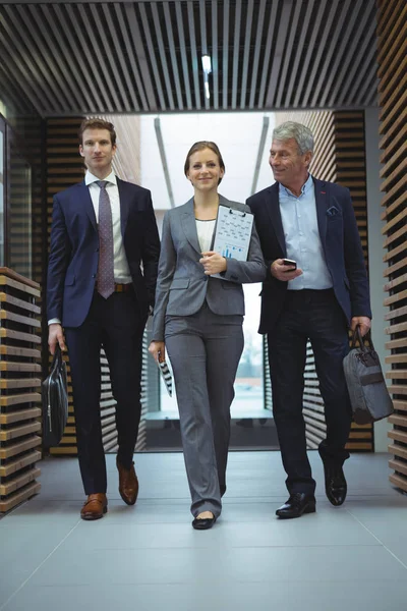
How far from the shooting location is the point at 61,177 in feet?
25.5

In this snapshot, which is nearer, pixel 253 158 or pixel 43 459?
pixel 43 459

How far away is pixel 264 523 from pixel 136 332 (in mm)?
1167

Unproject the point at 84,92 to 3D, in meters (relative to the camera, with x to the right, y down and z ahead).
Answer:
(-1.08, -1.93, 7.28)

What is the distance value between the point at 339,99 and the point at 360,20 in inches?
57.2

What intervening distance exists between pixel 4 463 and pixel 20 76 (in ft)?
12.6

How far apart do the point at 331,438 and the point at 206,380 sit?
0.76 meters

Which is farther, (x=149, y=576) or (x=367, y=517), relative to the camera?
(x=367, y=517)

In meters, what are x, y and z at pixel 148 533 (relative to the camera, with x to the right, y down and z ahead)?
(-0.24, 1.00, 3.52)

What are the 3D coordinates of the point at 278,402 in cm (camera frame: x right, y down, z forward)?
(38, 49, 404)

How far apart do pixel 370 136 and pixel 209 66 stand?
1829mm

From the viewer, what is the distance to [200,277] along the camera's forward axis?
12.5 ft

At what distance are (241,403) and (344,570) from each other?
38.4 ft

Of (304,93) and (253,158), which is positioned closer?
(304,93)

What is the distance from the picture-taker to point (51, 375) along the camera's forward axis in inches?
154

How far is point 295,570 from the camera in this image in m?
2.80

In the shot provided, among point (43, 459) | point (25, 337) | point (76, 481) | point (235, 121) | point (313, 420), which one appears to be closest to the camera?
point (25, 337)

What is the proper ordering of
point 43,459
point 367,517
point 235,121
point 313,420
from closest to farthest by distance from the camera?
point 367,517 → point 43,459 → point 313,420 → point 235,121

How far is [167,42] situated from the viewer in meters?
6.55

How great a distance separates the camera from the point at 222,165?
396cm

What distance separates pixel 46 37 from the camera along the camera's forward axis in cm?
620

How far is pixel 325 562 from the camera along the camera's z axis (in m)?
2.90

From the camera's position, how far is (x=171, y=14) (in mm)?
6109
